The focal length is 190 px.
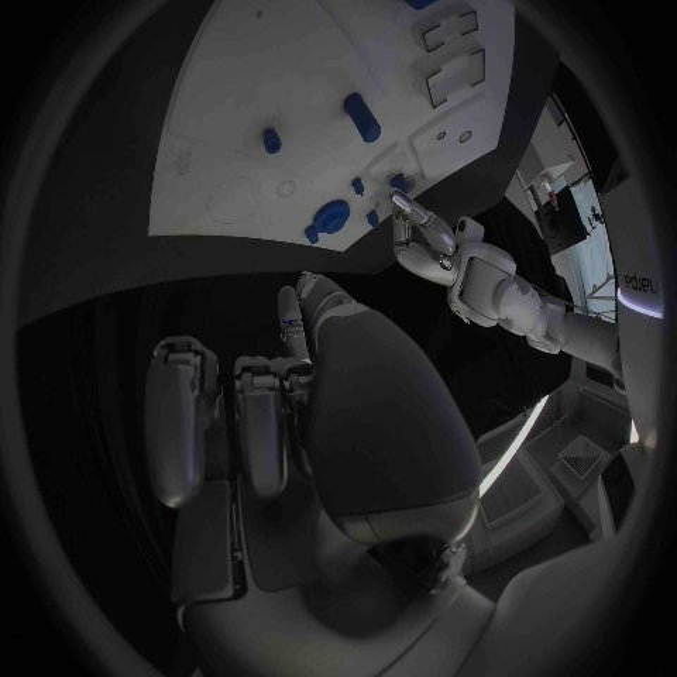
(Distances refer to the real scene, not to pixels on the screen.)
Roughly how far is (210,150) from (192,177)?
2.8 centimetres

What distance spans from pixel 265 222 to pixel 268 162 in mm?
100

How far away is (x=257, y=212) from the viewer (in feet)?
0.687

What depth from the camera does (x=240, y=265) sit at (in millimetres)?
311

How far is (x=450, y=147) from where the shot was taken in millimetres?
194

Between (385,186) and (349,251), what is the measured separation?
237 millimetres

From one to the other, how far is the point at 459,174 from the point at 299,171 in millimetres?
323

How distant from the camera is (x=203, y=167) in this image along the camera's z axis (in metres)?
0.118

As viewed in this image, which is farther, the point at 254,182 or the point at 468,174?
the point at 468,174

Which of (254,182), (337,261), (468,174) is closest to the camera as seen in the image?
(254,182)

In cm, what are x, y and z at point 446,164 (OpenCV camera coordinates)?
(18.9, -23.4, 23.4)

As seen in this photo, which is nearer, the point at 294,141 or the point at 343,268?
the point at 294,141

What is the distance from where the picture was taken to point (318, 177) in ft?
0.601

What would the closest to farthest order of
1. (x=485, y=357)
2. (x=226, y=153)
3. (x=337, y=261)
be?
(x=226, y=153)
(x=337, y=261)
(x=485, y=357)

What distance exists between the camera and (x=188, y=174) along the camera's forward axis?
11.4 centimetres

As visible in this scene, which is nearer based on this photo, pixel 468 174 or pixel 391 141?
pixel 391 141

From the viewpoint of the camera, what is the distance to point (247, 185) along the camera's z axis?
0.165 m

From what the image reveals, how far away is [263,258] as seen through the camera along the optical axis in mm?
326

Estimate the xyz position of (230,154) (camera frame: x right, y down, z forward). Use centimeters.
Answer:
(-9.1, -13.1, 12.3)

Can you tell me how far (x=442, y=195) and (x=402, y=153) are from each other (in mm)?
227

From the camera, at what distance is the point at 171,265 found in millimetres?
204

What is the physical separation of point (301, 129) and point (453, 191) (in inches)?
15.47

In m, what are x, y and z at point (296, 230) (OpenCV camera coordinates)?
(-0.061, -0.142, 0.290)
